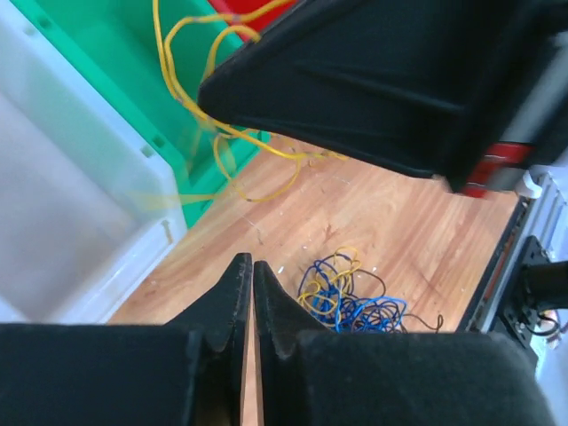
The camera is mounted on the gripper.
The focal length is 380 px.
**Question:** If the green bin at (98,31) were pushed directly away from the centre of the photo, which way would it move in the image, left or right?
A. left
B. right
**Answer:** A

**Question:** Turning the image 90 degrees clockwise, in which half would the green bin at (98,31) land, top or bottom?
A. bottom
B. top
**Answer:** B

